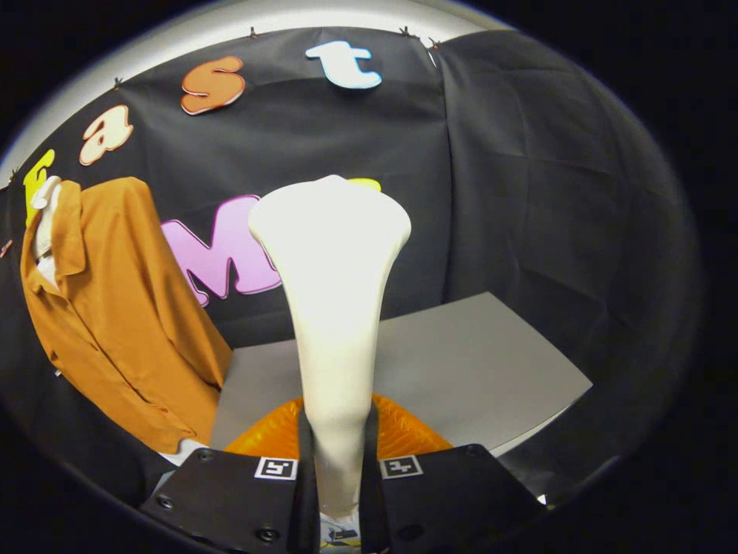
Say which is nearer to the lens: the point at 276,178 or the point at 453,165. point at 276,178
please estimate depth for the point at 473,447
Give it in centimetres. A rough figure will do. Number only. 7
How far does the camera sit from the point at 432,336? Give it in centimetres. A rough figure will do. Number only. 39
